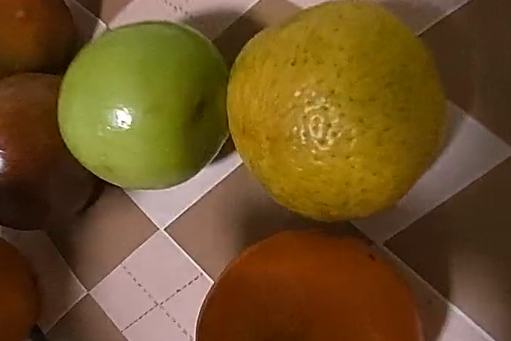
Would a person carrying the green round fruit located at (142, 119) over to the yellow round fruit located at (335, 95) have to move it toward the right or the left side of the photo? right
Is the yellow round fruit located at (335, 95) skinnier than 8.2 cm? yep
